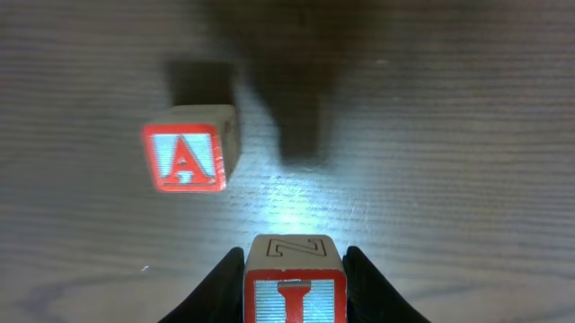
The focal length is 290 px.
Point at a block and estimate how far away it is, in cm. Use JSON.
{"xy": [190, 138], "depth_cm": 10.9}
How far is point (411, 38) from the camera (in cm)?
12.0
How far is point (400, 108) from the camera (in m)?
0.132
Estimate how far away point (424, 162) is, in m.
0.143
